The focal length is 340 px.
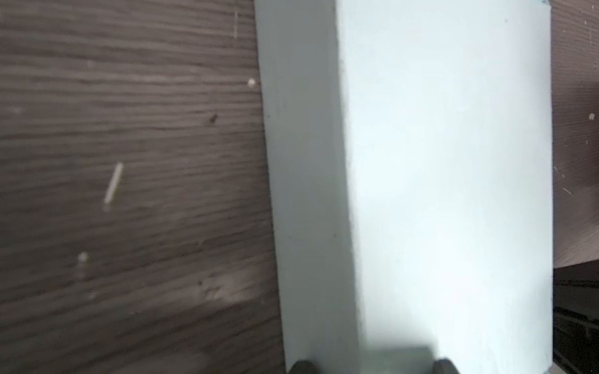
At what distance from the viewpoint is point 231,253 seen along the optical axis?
104 mm

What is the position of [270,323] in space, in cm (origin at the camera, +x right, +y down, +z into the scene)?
(-0.8, 4.0, 11.0)

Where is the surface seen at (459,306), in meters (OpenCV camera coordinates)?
(0.048, 0.033, 0.094)

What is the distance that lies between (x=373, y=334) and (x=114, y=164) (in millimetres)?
72

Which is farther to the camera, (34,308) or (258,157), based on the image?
(258,157)

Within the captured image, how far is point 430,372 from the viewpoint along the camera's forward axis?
88mm

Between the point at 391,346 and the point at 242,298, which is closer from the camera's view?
the point at 391,346

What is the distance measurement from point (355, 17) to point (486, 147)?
0.190 ft

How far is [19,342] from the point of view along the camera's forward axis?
84 millimetres

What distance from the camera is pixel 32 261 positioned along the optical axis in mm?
85

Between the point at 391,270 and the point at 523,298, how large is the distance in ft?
0.222

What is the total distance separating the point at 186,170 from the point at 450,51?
0.079 metres

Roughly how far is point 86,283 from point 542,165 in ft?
0.479

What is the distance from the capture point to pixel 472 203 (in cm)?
9.7

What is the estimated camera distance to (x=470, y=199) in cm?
9.7

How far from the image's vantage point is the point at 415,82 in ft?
0.279

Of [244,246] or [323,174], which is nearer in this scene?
[323,174]

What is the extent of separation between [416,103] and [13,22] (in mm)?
87

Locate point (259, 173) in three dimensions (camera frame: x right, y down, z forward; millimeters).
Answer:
(-10, -4, 107)

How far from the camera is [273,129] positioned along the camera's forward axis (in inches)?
4.01

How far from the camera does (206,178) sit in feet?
0.328
